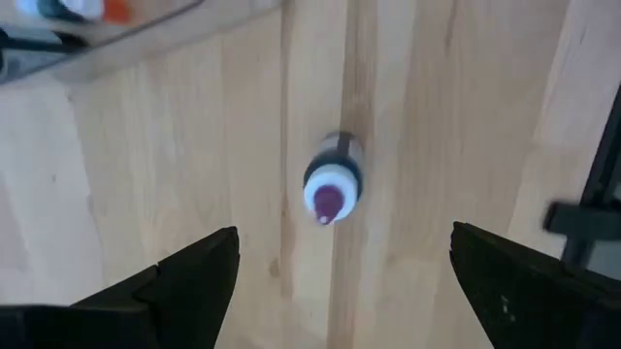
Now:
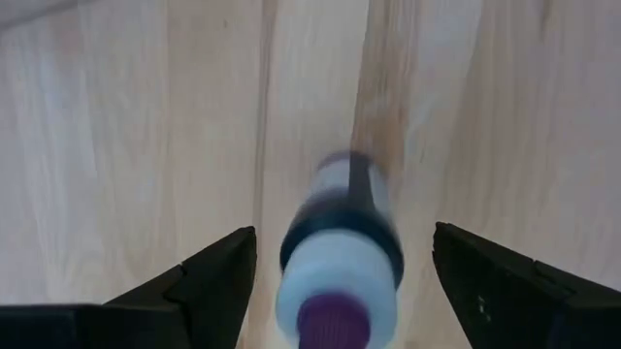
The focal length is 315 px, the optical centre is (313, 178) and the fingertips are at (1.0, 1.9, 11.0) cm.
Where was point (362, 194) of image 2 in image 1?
[345, 152]
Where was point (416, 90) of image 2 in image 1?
[378, 92]
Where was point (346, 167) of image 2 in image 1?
[337, 138]
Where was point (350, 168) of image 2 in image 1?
[339, 138]
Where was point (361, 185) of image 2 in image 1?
[345, 149]
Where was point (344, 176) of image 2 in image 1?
[335, 142]
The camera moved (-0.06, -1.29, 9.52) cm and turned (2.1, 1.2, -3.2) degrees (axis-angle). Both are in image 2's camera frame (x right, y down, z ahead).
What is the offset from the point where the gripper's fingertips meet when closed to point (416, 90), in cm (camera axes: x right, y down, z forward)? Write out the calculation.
Same point in image 1: (378, 92)
Lens distortion: small
With the camera's turn undone = (378, 92) rotated by (-2.1, -1.2, 3.2) degrees = (375, 108)
Shift in x = 375 - 416 = -41 px
Pixels from centre = 375 - 313 = 62 px
Depth = (focal length · move right - pixels from centre · move ahead) / shift = (315 · (-0.06) - 62 · 9.52) / (-41) = (-18.9 - 590.24) / (-41) = -609.14 / (-41) = 14.9 cm
Right of the camera = (x - centre x) · depth / focal length = (416 - 313) · 14.9 / 315 = 4.9 cm
Down from the camera = (y - centre y) · depth / focal length = (90 - 178) · 14.9 / 315 = -4.2 cm
Offset = (right, down, depth) - fingertips = (4.9, -4.2, 14.9) - (1.0, 1.9, 11.0) = (3.9, -6.1, 3.9) cm
Would closing now pinch that exact spot? no
